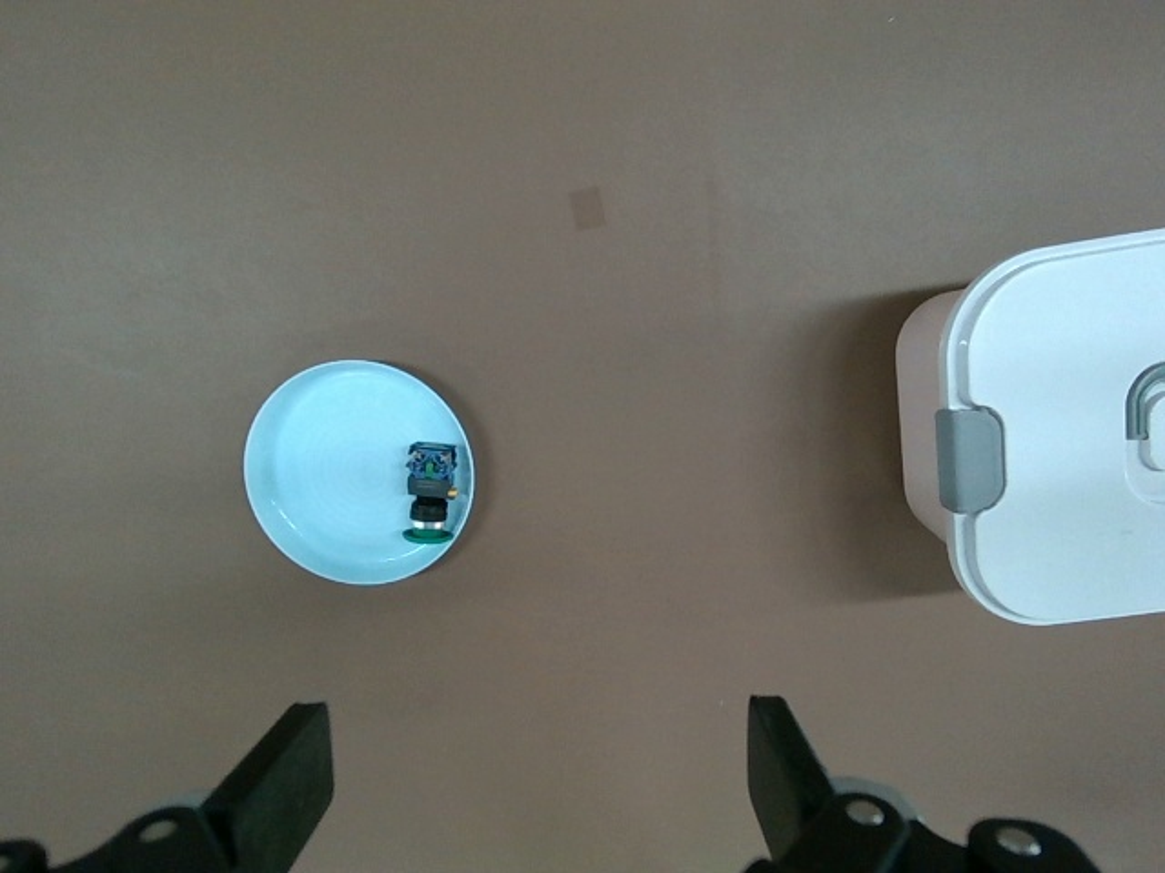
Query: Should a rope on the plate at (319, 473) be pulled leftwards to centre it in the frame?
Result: no
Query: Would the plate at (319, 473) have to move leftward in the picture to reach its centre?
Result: no
